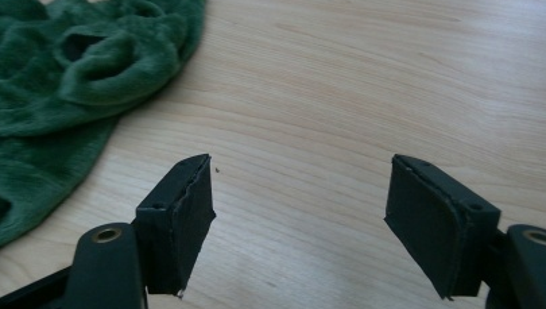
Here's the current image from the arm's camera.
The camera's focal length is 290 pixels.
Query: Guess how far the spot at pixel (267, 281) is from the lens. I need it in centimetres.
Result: ~13.1 centimetres.
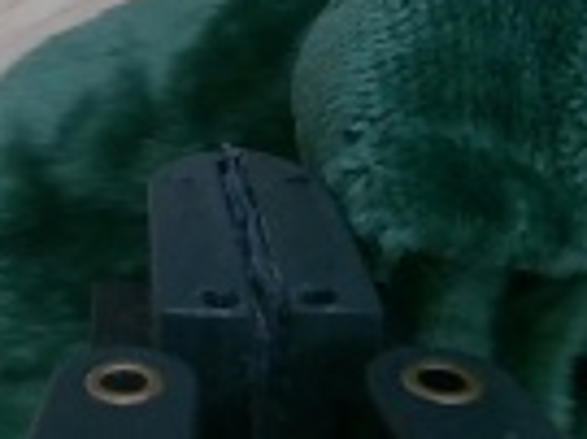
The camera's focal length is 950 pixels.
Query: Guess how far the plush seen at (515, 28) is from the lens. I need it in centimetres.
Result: ~10.1 centimetres.
